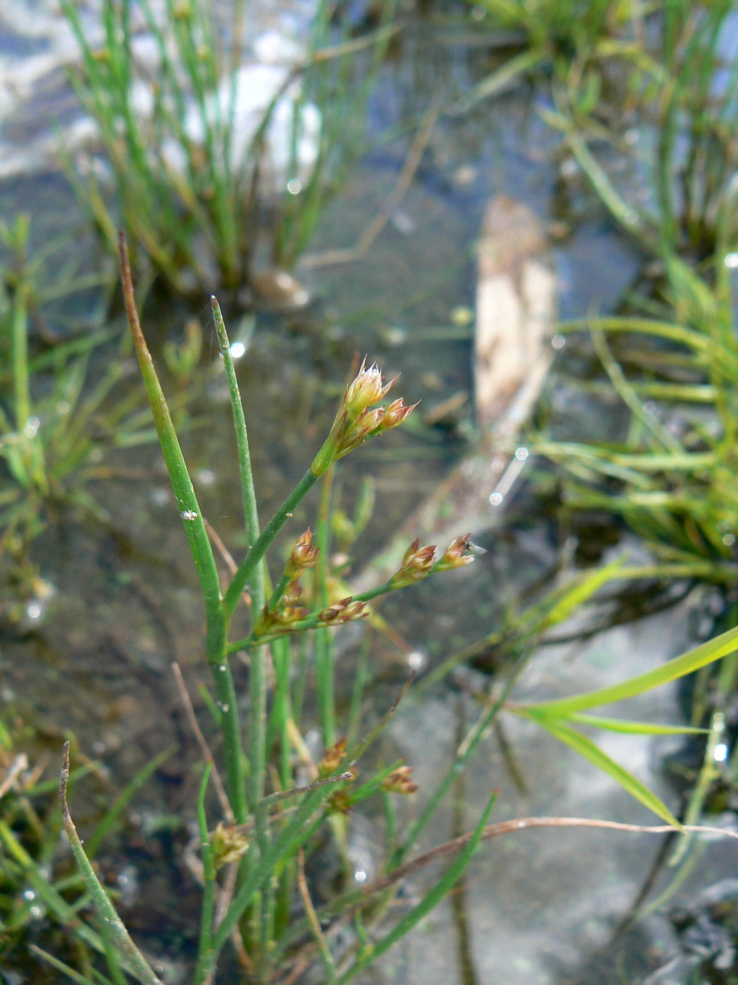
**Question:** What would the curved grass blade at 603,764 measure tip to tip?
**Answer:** 0.02 m

